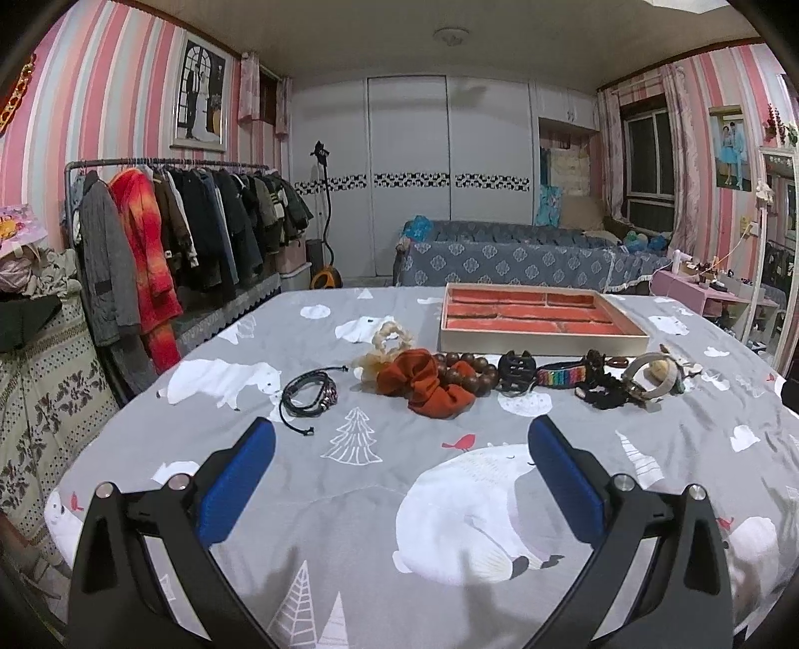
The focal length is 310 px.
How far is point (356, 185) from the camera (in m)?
3.313
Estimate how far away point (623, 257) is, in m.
1.503
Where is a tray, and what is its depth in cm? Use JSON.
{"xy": [545, 321], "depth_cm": 50.4}
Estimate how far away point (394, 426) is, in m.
0.285
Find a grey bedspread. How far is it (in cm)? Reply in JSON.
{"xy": [389, 528], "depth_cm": 18.0}
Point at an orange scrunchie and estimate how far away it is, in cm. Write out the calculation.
Location: (412, 377)
Edge pixels: (393, 362), (450, 416)
Apparent size = √((450 − 393)² + (416 − 362)²) = 79 px
Real size ≈ 8.1 cm
Depth = focal length × real size / apparent size = 310 × 8.1 / 79 = 31.8 cm
